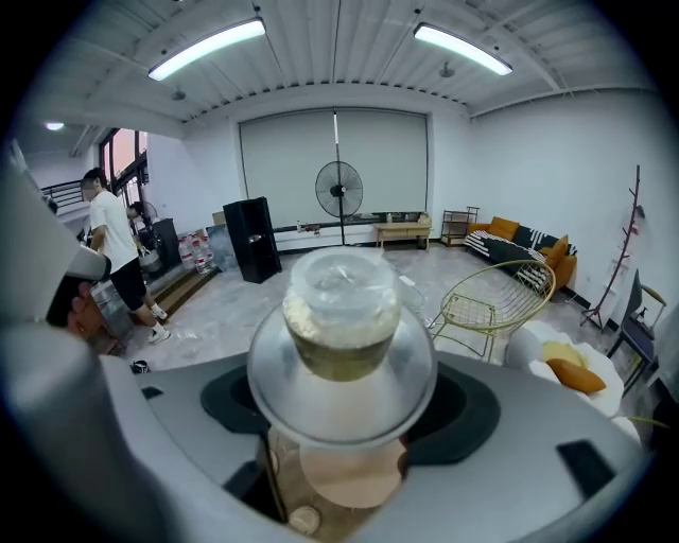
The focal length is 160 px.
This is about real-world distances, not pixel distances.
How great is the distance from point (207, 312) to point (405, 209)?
11.765 feet

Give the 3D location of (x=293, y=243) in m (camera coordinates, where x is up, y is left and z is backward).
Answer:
(0.519, 0.942, -2.878)

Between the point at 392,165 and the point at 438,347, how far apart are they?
2990 millimetres

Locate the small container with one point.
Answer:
(342, 319)

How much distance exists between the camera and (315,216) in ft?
9.460

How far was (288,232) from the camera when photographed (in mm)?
2809

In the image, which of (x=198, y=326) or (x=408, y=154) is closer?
(x=198, y=326)

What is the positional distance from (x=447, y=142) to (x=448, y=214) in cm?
143.7

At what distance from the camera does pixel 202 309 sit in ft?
4.918

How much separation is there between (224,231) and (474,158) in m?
4.868

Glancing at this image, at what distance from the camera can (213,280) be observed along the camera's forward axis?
7.060 feet

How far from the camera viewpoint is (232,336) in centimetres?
115.5

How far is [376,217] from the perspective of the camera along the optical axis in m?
3.010

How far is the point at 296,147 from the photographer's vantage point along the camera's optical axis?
2335 millimetres

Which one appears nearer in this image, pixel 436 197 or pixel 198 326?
pixel 198 326

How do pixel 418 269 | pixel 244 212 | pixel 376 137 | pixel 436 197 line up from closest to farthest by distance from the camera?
pixel 244 212 < pixel 418 269 < pixel 376 137 < pixel 436 197

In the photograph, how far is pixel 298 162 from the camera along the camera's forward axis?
2.451 m

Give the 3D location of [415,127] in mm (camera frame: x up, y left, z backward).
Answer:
(2735, -1353, -2302)
